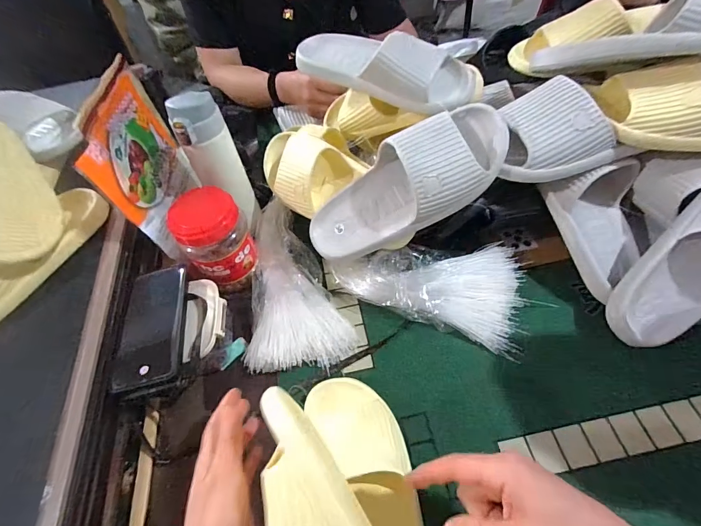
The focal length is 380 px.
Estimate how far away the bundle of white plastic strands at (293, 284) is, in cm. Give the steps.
Edge pixels: (267, 204), (351, 355)
Actual size parallel to the image plane ≈ 24.4 cm
Apparent size = √((351 − 267)² + (355 − 204)²) = 173 px
Distance = focal length × actual size / apparent size = 380 × 24.4 / 173 = 53.6 cm
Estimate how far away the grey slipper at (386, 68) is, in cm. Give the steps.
Edge pixels: (306, 38), (475, 99)
Actual size parallel to the image plane ≈ 24.5 cm
Apparent size = √((475 − 306)² + (99 − 38)²) = 180 px
Distance = focal length × actual size / apparent size = 380 × 24.5 / 180 = 51.7 cm
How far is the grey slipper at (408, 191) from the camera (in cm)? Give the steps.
Edge pixels: (311, 240), (506, 124)
Actual size parallel to the image plane ≈ 27.4 cm
Apparent size = √((506 − 311)² + (240 − 124)²) = 227 px
Distance = focal length × actual size / apparent size = 380 × 27.4 / 227 = 45.9 cm
